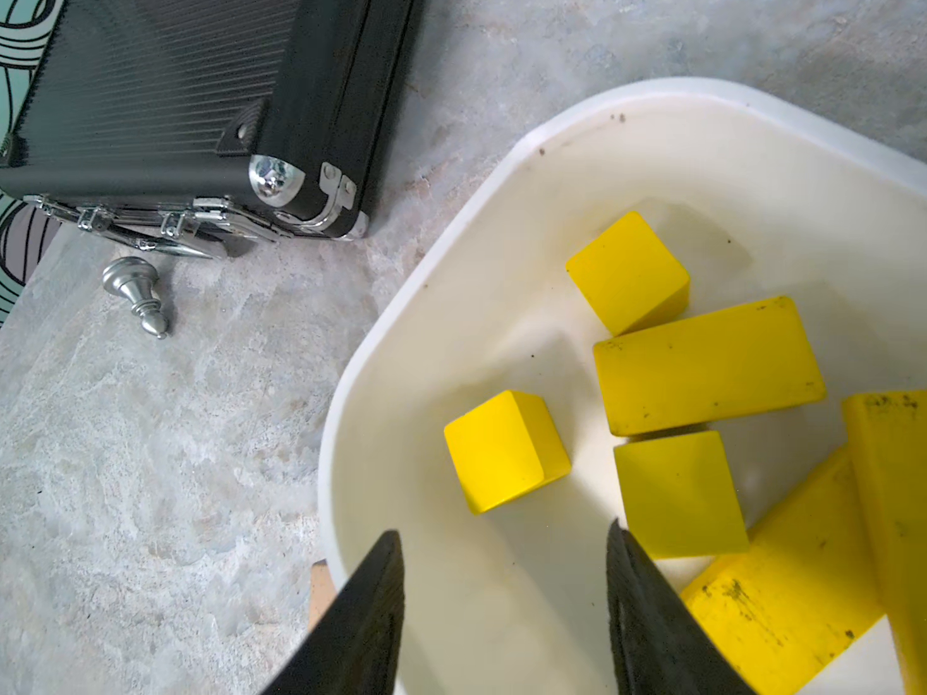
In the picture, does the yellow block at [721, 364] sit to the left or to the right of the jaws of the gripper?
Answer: right
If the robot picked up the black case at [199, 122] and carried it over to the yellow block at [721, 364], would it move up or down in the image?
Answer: down
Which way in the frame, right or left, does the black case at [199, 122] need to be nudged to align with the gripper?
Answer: right
